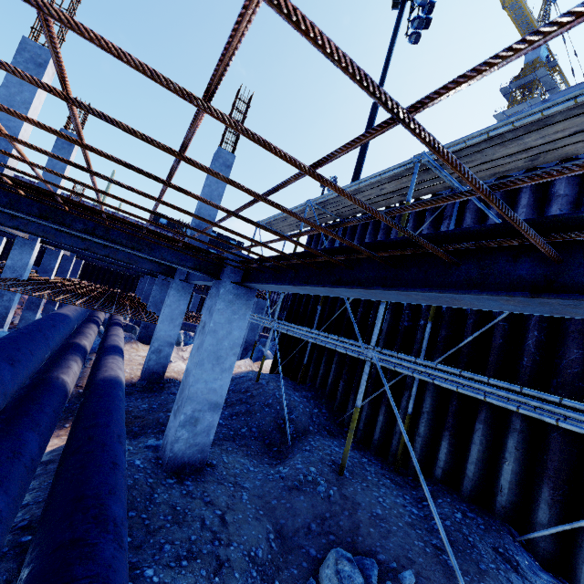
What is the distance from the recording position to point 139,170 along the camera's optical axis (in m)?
1.67

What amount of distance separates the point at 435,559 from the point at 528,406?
2.55 meters

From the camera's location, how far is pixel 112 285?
29312mm

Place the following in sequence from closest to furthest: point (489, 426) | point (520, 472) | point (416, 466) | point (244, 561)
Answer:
point (244, 561), point (416, 466), point (520, 472), point (489, 426)

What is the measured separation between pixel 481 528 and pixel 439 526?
1.29m

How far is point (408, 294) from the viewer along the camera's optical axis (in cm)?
187

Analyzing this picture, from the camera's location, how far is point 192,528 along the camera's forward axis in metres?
3.36

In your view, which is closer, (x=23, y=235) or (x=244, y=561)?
(x=244, y=561)

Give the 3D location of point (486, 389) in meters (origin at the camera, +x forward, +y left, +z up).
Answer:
(3.65, -2.43, -1.21)

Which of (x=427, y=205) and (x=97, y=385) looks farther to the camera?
(x=97, y=385)

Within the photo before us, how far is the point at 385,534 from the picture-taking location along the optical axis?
3908 mm

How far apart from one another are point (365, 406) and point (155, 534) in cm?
512

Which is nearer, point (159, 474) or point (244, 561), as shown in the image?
point (244, 561)

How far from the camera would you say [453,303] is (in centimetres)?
177

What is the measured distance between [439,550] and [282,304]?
25.5 m

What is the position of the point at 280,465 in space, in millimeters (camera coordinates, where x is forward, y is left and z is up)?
(5355, 209, -3188)

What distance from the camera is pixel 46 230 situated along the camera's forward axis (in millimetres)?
7625

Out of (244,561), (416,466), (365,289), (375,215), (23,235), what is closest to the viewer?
(375,215)

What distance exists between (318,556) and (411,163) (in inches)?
260

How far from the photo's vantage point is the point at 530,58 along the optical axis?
44031mm

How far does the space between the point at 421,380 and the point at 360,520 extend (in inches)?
122

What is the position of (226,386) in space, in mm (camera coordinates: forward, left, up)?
(4762, 1064, -1540)

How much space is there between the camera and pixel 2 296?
35.2 feet
